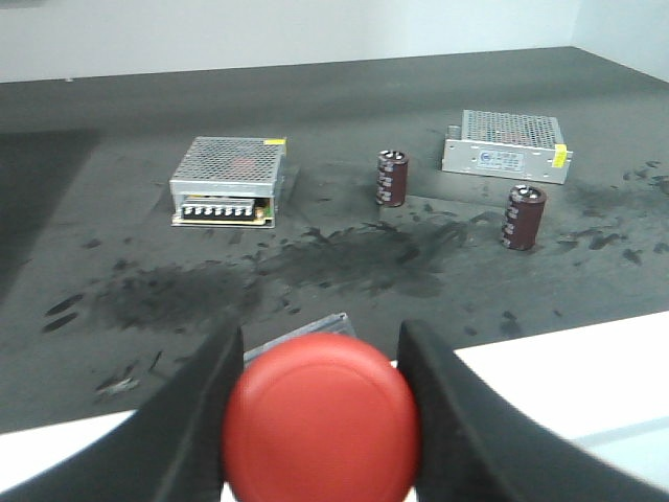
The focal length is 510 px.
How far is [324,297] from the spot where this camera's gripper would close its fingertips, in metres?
0.29

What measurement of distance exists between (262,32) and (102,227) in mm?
561

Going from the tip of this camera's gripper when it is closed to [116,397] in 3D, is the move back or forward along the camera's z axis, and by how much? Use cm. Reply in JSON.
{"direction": "forward", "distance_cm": 20.5}

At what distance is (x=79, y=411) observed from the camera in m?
0.32

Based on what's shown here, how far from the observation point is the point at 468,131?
1.940ft

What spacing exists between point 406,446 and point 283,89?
2.608 ft

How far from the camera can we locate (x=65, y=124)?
0.71m

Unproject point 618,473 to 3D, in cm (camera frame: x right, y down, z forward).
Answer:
(3.7, 3.1, 6.5)

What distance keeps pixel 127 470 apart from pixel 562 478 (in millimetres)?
53

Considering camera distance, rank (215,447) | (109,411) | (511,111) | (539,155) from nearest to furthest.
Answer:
(215,447), (109,411), (539,155), (511,111)

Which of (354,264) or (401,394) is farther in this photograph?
(354,264)

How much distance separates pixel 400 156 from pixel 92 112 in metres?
0.49

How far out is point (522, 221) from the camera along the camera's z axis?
17.49 inches

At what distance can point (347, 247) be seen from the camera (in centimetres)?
46.4

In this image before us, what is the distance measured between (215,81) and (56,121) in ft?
0.86

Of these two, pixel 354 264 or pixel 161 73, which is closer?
pixel 354 264

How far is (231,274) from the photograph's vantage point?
1.413ft

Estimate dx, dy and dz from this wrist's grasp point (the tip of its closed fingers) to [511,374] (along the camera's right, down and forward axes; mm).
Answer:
(113, 58, 191)

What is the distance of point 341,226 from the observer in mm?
493

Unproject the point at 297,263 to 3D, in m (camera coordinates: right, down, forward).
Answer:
(-0.023, 0.030, 0.444)

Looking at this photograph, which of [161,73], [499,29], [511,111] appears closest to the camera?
[511,111]

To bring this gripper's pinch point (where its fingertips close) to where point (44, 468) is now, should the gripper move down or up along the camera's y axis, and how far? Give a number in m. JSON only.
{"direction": "down", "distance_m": 0.094}

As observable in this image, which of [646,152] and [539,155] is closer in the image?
[539,155]

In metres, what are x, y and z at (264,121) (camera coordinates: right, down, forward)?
(-0.082, -0.149, 0.720)

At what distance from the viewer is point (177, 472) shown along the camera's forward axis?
0.209 ft

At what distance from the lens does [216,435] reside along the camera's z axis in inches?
3.46

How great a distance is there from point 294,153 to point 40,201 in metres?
0.28
